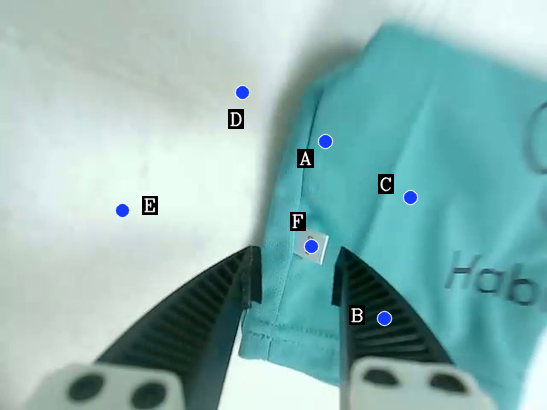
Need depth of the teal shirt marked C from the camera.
16.1 centimetres
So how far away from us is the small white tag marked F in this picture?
16.8 centimetres
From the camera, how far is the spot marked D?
16.3 centimetres
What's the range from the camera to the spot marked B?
9.7 centimetres
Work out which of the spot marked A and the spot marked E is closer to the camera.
the spot marked A
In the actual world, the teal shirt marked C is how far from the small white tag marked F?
4.6 centimetres
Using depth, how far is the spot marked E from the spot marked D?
7.6 centimetres
